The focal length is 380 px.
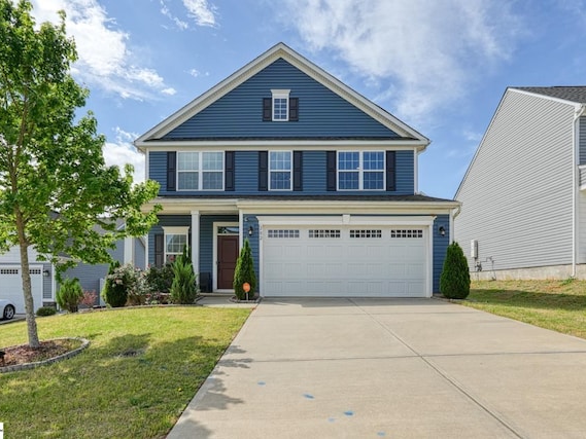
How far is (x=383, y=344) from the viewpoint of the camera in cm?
603

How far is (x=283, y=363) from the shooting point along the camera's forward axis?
5101 millimetres

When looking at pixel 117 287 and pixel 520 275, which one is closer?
pixel 117 287

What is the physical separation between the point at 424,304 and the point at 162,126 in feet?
36.5

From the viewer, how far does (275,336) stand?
665 cm

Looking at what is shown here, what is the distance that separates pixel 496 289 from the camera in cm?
1650

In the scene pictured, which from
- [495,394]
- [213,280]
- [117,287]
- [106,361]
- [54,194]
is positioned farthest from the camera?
[213,280]

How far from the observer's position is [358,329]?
23.6 feet

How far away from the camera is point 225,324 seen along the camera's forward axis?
7.55 meters

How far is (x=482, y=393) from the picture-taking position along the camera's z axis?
4.02 meters

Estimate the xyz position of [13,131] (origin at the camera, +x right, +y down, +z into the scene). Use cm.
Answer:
(-419, -133, 557)

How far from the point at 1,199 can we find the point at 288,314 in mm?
6084

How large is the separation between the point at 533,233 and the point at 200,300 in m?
14.6

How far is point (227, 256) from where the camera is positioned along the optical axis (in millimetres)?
13912

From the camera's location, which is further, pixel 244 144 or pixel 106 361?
pixel 244 144

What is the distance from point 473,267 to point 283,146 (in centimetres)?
1512

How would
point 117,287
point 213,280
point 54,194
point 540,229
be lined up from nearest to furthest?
point 54,194 → point 117,287 → point 213,280 → point 540,229

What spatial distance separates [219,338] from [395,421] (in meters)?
3.66

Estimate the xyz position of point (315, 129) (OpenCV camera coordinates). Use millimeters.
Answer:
(865, -3498, 14632)

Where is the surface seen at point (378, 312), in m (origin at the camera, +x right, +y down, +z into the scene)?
(2.06, 2.24, 9.23)

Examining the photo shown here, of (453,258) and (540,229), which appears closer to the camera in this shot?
(453,258)

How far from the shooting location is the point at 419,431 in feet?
10.6

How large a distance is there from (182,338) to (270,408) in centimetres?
314
